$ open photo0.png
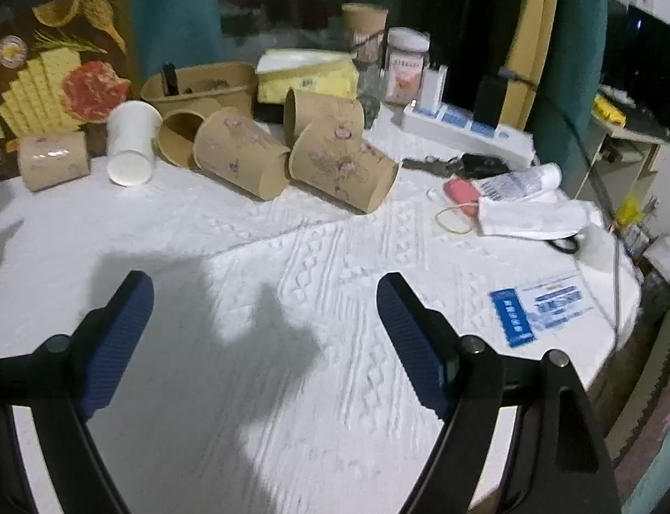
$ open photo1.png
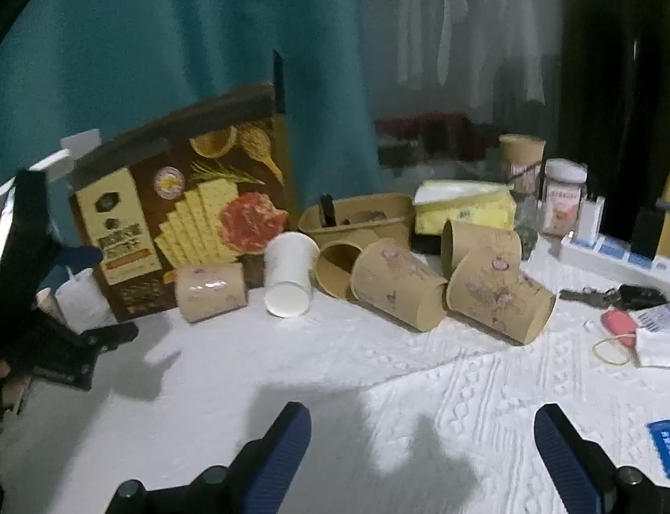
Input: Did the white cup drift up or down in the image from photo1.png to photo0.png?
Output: Up.
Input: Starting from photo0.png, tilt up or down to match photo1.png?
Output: Up.
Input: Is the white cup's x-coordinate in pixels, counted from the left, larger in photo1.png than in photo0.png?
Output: Yes.
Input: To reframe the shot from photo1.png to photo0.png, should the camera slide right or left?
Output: Right.
